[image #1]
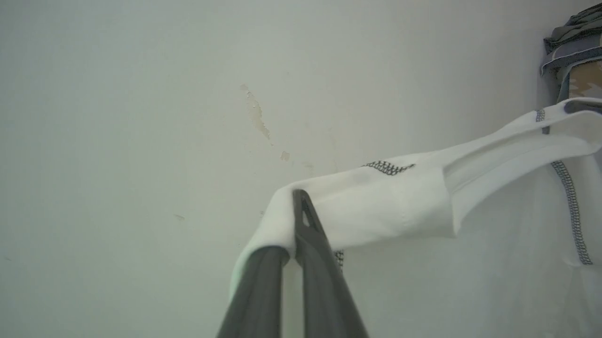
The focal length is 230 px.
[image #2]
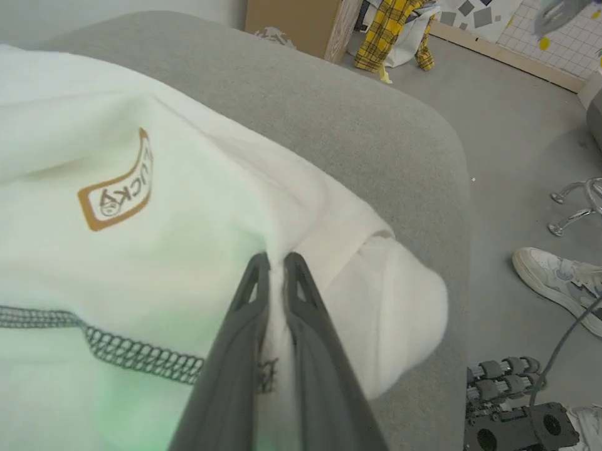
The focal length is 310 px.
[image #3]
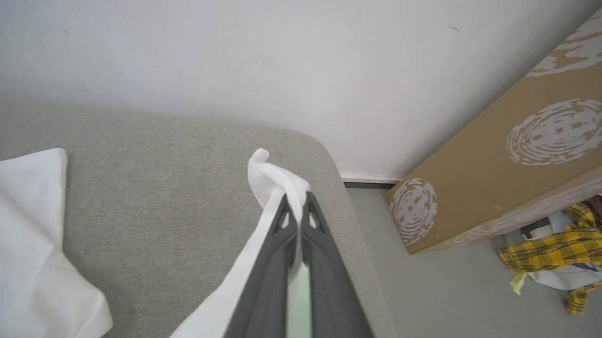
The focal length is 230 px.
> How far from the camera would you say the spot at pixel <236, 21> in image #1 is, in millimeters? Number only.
308
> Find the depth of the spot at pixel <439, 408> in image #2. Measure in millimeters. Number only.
172
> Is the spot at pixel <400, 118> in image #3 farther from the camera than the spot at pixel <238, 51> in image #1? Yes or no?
yes
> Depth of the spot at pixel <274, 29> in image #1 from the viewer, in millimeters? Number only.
323
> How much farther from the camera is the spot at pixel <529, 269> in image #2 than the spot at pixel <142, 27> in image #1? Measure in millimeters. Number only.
576
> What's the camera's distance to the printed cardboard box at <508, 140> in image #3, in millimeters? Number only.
540
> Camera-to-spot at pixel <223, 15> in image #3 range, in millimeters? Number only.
376
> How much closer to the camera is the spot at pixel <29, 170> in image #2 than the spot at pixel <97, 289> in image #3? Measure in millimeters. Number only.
26
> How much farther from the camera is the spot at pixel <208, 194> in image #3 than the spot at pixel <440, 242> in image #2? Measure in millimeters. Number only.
61
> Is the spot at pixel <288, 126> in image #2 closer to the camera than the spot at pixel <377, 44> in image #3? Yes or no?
yes
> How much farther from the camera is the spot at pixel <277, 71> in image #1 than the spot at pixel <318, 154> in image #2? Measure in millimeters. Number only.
54
